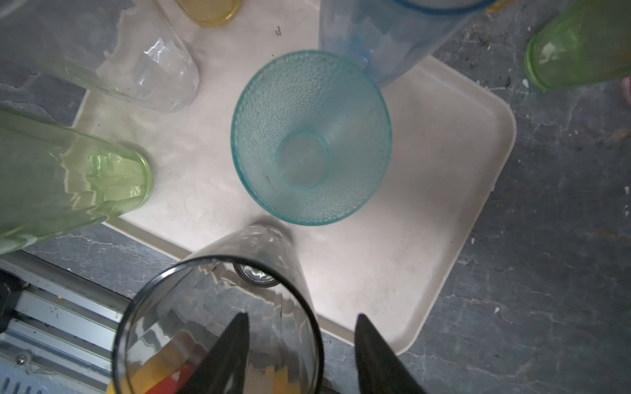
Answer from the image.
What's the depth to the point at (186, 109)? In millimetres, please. Around 215 mm
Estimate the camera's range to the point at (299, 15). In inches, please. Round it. Around 8 in
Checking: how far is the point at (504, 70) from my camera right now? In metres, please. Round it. Around 0.23 m
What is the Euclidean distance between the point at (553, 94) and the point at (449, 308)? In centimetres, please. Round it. Around 24 cm
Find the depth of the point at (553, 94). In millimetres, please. Around 233 mm
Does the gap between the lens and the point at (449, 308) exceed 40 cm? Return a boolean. False
